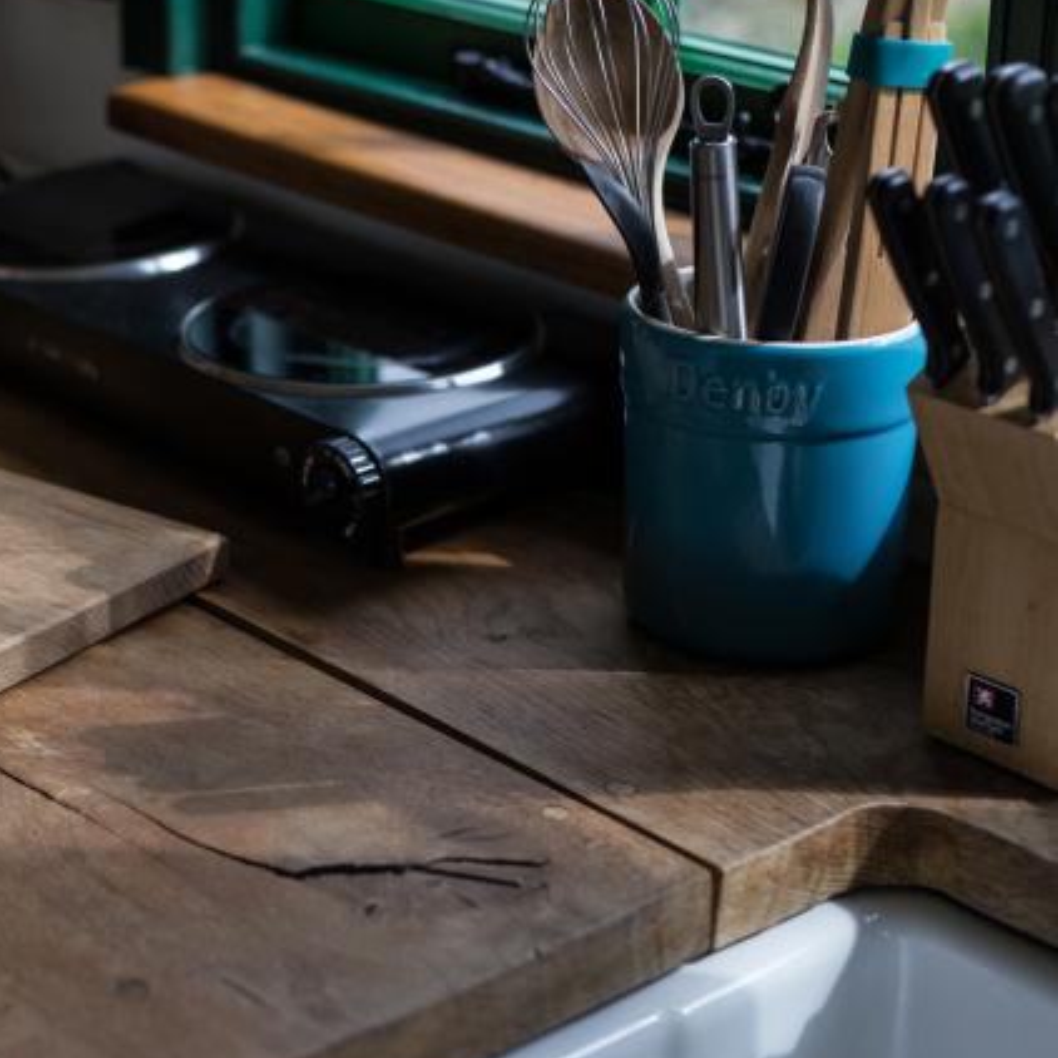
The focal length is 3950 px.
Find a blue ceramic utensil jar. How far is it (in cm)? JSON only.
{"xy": [765, 490], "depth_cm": 189.3}
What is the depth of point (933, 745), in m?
1.865
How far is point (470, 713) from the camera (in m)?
1.898
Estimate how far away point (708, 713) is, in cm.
189.4
